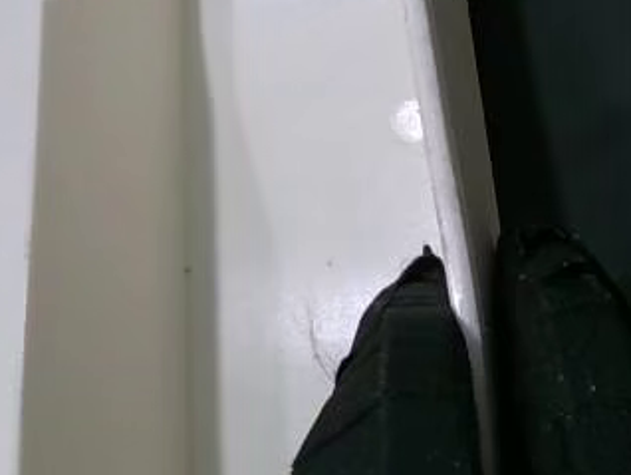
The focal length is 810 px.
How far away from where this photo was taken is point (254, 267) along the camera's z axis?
0.441 ft

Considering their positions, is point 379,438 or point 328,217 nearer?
point 379,438

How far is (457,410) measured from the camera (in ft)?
0.229

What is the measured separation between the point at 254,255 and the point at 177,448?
0.032 metres

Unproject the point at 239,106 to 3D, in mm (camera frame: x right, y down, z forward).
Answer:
(-13, -23, 144)

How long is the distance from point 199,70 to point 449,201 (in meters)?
0.076

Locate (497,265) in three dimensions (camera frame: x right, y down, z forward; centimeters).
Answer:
(2.0, 0.3, 8.9)

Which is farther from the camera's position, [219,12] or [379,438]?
[219,12]

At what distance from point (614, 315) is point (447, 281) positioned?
1.9 centimetres

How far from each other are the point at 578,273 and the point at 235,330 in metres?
0.068

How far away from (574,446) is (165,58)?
0.110 metres

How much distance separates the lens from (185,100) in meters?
0.150

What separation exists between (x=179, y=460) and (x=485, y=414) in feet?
0.225

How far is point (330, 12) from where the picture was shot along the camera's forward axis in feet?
0.454

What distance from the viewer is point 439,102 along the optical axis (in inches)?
3.52

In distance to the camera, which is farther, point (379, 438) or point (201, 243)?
point (201, 243)

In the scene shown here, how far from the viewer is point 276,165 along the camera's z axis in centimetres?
13.7

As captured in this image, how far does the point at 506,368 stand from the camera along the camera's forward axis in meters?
0.082

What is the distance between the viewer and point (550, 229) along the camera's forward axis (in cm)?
8.7

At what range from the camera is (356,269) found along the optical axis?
0.410 feet

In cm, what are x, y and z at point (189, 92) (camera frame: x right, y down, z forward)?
(-2.3, -2.7, 15.0)
